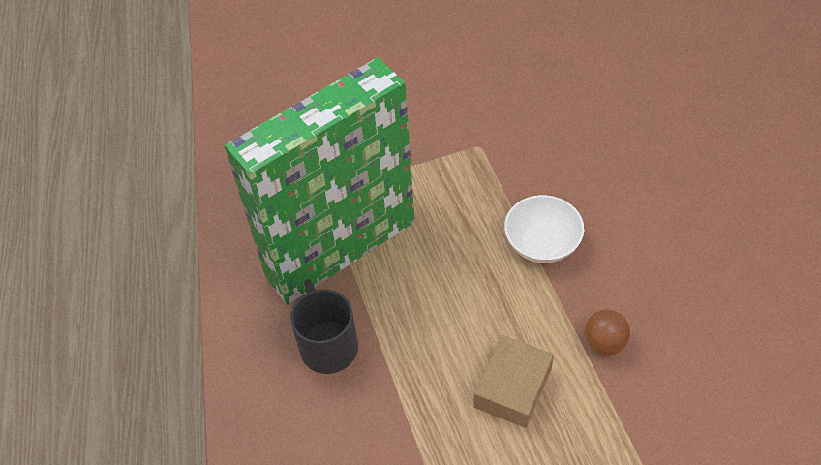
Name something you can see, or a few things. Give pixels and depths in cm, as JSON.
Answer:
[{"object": "mug", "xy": [321, 325], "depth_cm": 128.3}, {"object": "box", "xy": [327, 178], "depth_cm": 117.2}]

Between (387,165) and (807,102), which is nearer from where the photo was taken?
(387,165)

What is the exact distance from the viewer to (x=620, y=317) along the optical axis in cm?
121.5

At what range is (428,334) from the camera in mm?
1271

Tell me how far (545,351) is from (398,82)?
0.373 metres

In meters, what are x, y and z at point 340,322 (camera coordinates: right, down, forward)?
(-0.091, 0.117, 1.278)

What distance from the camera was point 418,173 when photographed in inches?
56.00

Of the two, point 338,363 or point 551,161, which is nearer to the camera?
point 338,363

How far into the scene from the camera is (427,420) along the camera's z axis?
120.3 centimetres

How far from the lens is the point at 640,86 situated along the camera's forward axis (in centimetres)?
150.0

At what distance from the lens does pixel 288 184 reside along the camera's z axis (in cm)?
113.1

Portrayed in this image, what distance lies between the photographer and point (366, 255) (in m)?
1.346

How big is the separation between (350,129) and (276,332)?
30.9 cm

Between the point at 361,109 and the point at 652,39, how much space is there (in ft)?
2.090

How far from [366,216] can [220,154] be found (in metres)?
0.302

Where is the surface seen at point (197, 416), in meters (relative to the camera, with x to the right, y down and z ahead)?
(-0.440, 0.380, 2.034)

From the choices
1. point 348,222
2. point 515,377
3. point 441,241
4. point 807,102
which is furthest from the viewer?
point 807,102

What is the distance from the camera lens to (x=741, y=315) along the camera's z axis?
1267 millimetres
